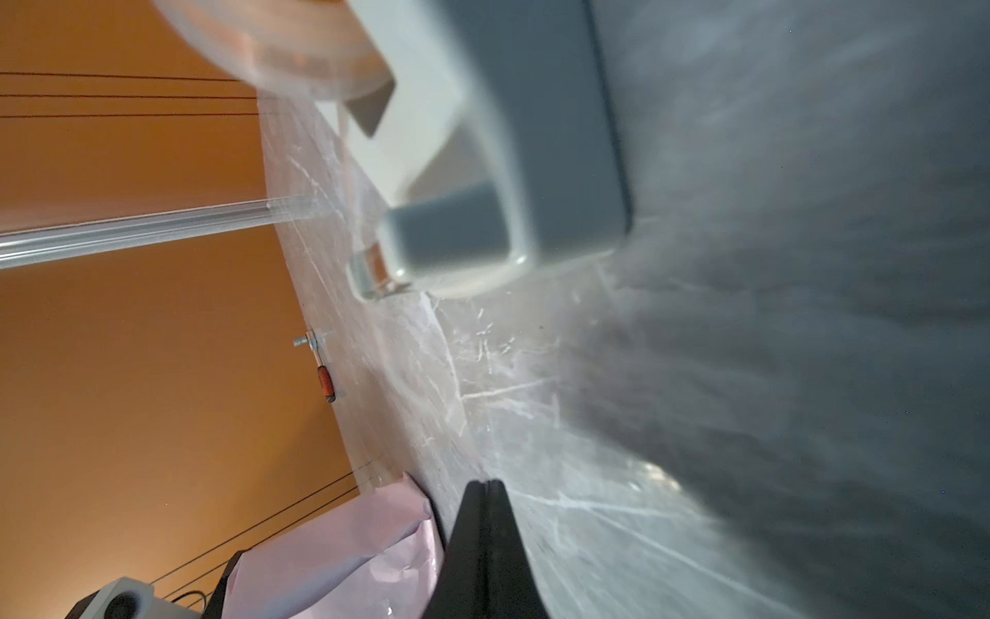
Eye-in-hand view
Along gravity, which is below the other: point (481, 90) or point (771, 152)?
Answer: Point (771, 152).
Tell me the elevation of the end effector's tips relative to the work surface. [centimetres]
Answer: 2.9 centimeters.
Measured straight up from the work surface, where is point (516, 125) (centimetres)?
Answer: 2.4 centimeters.
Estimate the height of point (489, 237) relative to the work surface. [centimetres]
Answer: 3.0 centimeters.
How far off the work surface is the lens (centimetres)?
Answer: 6.2 centimeters.
